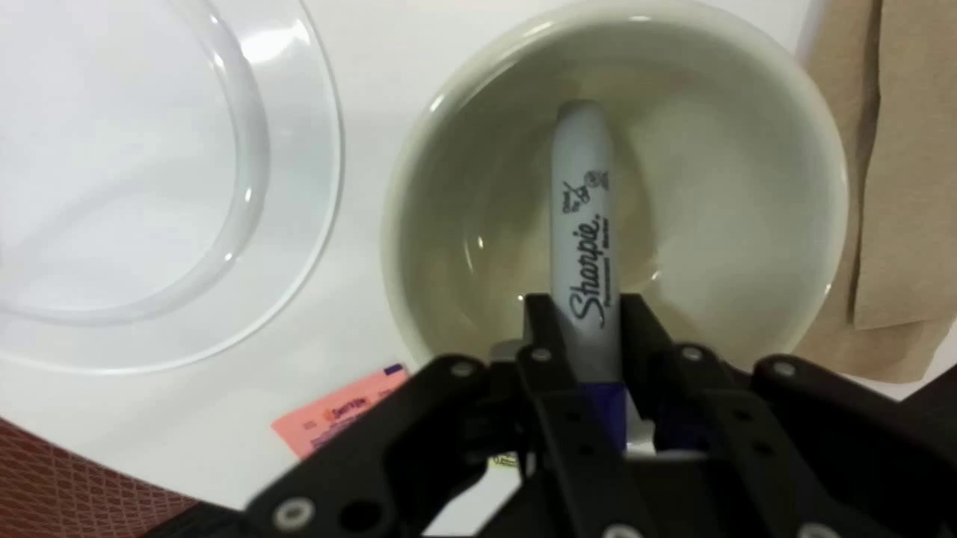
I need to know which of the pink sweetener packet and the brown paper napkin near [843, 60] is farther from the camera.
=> the pink sweetener packet
